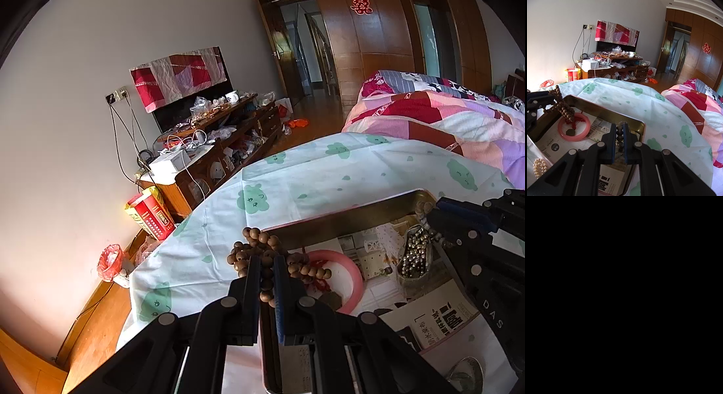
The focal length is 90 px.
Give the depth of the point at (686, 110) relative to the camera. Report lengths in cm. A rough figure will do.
41 cm

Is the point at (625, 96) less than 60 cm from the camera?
yes

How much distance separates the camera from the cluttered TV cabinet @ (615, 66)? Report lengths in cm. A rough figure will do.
132 cm

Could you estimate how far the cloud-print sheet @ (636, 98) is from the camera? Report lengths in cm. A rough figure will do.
32 cm

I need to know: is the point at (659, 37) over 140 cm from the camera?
yes

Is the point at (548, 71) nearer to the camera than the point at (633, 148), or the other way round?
the point at (633, 148)

